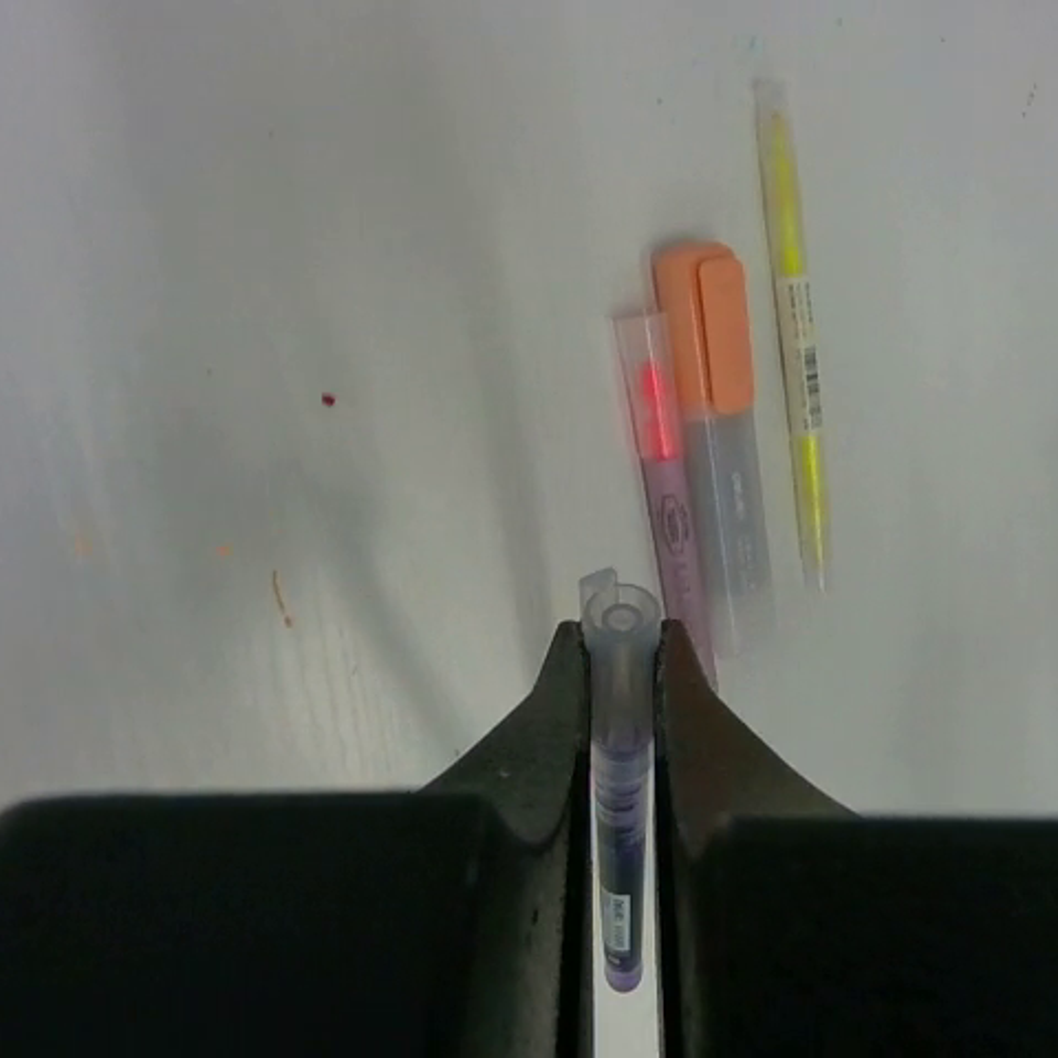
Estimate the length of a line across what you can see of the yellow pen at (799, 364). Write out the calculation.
Physical size ≈ 15.7 cm
Edge pixels: (770, 83), (823, 590)
Size in the image = √((823 - 770)² + (590 - 83)²) = 510 px
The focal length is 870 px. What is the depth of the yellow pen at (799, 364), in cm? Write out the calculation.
Distance from the camera = focal length · physical size / size in the image = 870 · 15.7 / 510 = 26.8 cm
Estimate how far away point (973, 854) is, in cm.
3.3
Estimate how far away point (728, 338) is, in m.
0.233
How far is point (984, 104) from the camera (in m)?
0.303
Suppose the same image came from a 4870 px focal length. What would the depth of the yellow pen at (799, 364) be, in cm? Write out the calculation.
Distance from the camera = focal length · physical size / size in the image = 4870 · 15.7 / 510 = 149.9 cm
